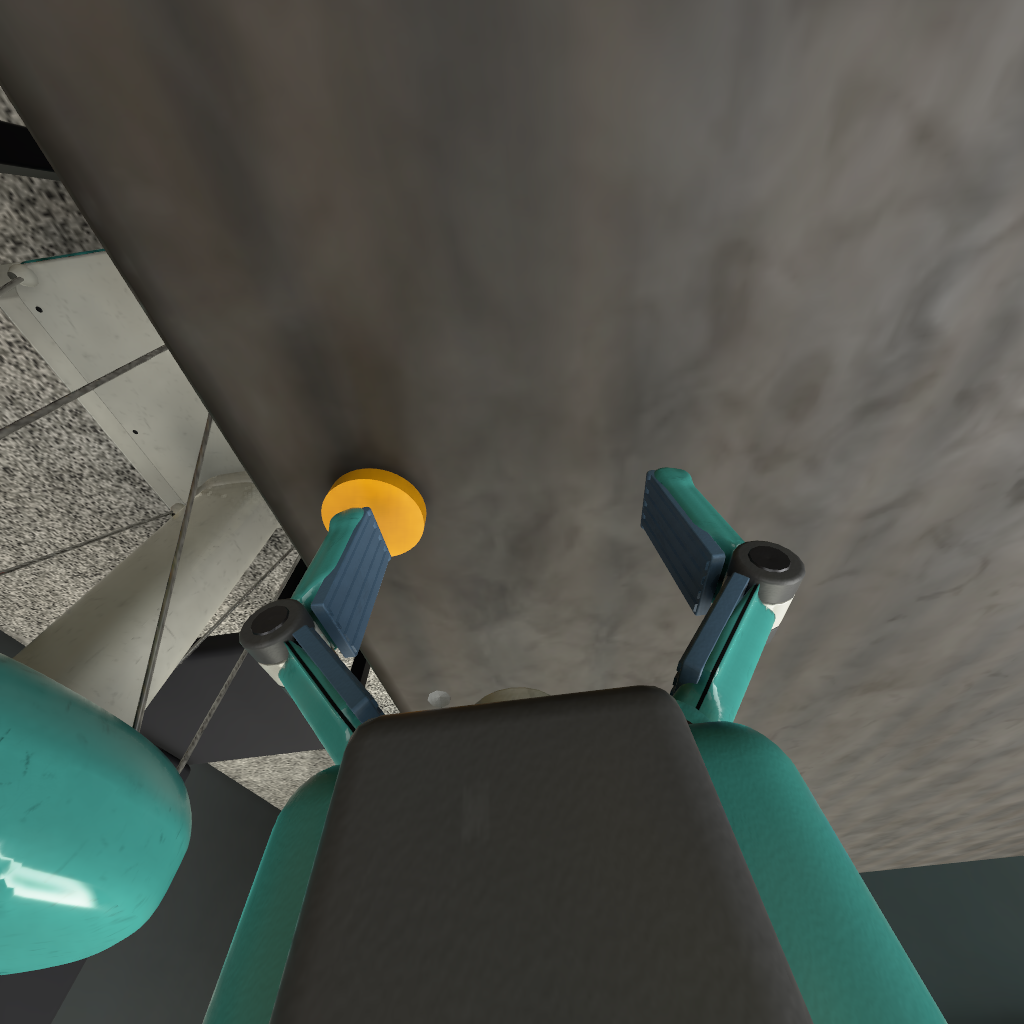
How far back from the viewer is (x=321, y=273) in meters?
0.110

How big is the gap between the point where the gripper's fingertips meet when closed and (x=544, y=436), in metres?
0.034

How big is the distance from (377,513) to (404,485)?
0.053 feet

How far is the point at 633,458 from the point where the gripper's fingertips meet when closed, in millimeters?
58

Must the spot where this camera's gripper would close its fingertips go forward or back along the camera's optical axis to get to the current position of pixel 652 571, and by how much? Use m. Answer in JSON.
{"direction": "forward", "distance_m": 0.057}

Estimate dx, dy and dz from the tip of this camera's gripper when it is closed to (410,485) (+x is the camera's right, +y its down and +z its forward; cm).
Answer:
(-4.1, -1.2, 1.3)

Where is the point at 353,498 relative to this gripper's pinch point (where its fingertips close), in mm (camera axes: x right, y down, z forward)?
(-61, -6, 7)

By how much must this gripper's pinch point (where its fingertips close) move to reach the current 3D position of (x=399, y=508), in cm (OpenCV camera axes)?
(-4.5, -0.2, 1.1)

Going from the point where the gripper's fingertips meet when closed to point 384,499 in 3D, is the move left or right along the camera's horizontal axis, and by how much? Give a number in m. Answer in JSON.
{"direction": "left", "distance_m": 0.050}

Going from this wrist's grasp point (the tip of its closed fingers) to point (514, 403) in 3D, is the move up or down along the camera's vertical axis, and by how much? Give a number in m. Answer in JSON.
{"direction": "up", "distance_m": 0.041}

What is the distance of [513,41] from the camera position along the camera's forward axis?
8.6cm

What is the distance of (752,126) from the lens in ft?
0.316

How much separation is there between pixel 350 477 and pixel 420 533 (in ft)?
0.116

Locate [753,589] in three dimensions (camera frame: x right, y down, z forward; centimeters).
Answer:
(5.5, 1.8, 8.4)

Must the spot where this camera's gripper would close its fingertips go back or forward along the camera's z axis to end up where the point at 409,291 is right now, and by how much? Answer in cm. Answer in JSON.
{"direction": "back", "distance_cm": 2.3}

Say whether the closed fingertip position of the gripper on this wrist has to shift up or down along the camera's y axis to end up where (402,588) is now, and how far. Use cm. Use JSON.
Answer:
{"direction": "down", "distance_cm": 3.8}

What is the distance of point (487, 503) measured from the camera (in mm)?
162

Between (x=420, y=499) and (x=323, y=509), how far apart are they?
0.037 m

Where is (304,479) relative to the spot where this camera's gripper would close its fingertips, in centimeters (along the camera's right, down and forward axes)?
(-8.4, -1.4, 1.3)

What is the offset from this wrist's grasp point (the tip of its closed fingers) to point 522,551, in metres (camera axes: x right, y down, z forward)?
(0.005, 0.018, 0.044)
